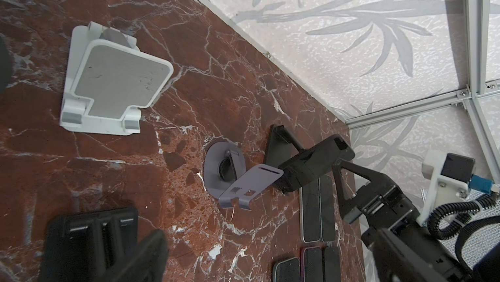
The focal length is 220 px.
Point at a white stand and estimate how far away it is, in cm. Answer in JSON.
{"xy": [116, 79], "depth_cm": 19.7}
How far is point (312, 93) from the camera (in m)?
0.69
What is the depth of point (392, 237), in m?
0.09
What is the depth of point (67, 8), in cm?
23.9
